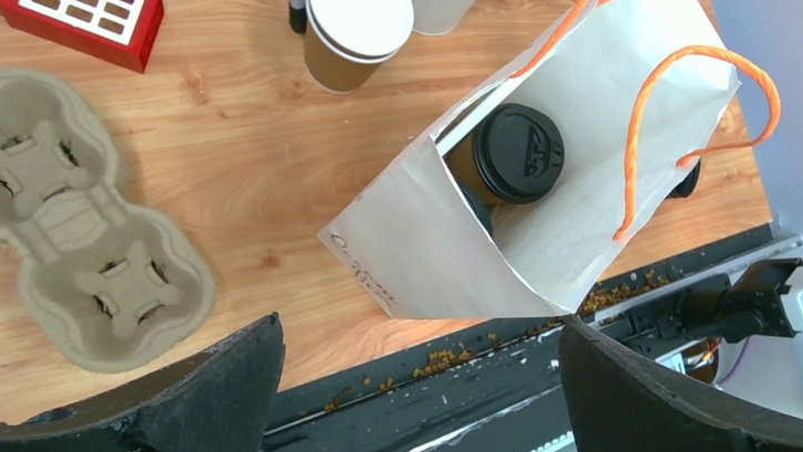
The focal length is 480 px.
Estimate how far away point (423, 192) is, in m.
0.25
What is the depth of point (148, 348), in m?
0.33
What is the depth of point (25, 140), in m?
0.34
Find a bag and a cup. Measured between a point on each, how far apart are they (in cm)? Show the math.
Bag: at (441, 271), depth ≈ 30.0 cm
Cup: at (362, 28), depth ≈ 38.6 cm
Gap in the image plane ≈ 20.6 cm
Depth gap = 38.6 - 30.0 = 8.6 cm
Total distance = √(gap in the image plane² + depth gap²) = √(20.6² + 8.6²) = 22.3 cm
